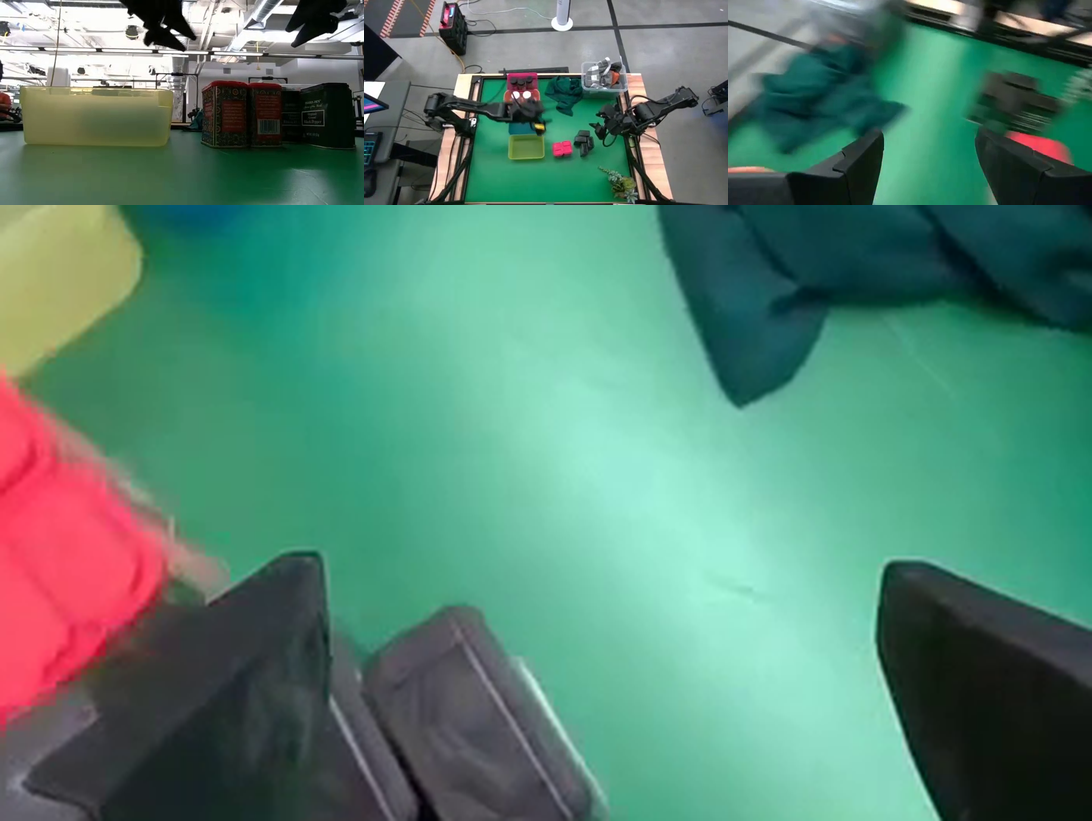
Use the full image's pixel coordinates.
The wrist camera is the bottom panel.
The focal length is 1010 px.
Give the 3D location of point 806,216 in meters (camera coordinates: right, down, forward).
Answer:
(0.084, -0.096, 0.320)

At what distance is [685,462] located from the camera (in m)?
0.332

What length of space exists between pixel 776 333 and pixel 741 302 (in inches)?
0.60

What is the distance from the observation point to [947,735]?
0.097 m

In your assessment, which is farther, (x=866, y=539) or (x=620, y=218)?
(x=620, y=218)

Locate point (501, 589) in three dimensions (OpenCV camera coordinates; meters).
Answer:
(-0.014, 0.024, 0.325)

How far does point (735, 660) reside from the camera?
311 mm

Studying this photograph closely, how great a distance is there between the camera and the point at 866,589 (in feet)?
1.029

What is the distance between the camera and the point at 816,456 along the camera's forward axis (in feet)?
1.078

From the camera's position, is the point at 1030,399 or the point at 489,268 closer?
the point at 1030,399

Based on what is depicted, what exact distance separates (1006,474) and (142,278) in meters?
0.314

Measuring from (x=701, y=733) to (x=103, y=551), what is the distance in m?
0.174

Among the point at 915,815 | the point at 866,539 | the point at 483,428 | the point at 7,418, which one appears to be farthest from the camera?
the point at 483,428

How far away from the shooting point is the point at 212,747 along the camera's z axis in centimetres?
7.7

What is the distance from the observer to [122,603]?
249mm

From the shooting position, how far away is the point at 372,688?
236 millimetres

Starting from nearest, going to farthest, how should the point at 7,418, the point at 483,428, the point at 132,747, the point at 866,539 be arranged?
the point at 132,747 < the point at 7,418 < the point at 866,539 < the point at 483,428

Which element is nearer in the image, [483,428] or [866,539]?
[866,539]

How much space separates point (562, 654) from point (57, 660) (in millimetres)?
143

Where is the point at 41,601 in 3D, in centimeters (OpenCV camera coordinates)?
(-12.6, 2.2, 25.0)

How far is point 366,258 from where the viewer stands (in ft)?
1.210

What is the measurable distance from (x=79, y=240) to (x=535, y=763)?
0.782 ft

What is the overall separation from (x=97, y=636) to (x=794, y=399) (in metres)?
0.222
